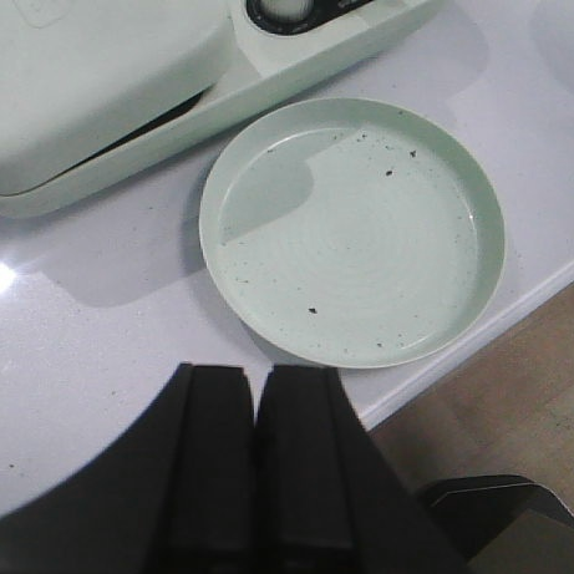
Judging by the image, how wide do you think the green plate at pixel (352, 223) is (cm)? It measures about 18.3 cm.
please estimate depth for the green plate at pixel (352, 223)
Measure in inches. 15.2 in.
